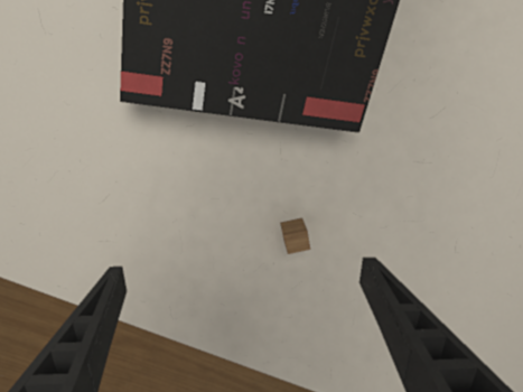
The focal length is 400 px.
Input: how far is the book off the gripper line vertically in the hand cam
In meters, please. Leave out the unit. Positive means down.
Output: -0.08
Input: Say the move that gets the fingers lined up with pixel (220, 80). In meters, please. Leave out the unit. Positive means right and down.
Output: (-0.01, -0.04)
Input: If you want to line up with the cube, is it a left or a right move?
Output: right
